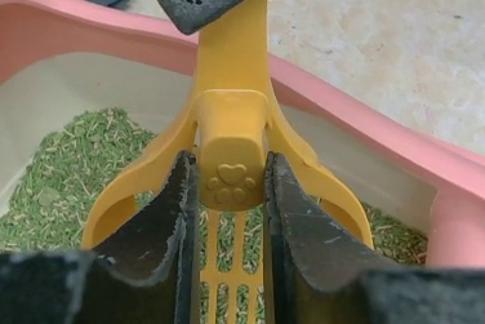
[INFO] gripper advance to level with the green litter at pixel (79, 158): 0.116 m.
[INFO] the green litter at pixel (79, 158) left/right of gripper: Left.
